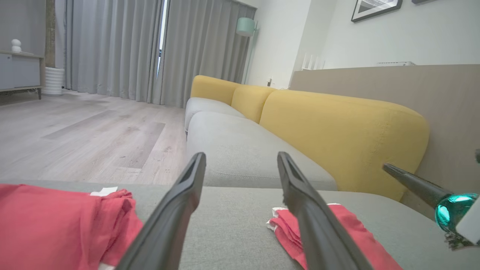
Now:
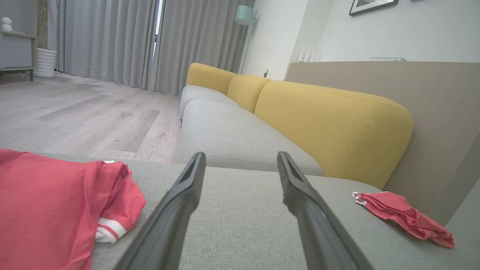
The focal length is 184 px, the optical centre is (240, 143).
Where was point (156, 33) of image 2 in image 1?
[160, 48]
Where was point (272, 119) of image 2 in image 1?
[278, 129]
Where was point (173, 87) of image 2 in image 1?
[178, 100]
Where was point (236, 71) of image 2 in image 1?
[239, 81]
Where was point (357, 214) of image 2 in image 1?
[382, 237]
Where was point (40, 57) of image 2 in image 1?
[48, 76]
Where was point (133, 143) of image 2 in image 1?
[139, 159]
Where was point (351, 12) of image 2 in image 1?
[353, 19]
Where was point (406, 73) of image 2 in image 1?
[417, 78]
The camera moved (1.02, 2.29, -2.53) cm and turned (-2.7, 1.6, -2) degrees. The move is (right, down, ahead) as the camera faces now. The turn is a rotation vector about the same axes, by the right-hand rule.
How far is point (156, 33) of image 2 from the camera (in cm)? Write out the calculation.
Match in image 1: (160, 48)
Lens distortion: small
Corrected for the turn = (160, 48) rotated by (2.7, -1.6, 2) degrees = (155, 32)
Parallax in x = 155 - 156 = -1 px, too small to triangulate
Depth by eye ~ 298.2 cm
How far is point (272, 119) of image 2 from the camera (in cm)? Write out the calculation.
Match in image 1: (278, 129)
Lens distortion: small
Corrected for the turn = (278, 129) rotated by (2.7, -1.6, 2) degrees = (273, 122)
Parallax in y = 122 - 119 = 3 px, too small to triangulate
Depth by eye ~ 135.9 cm
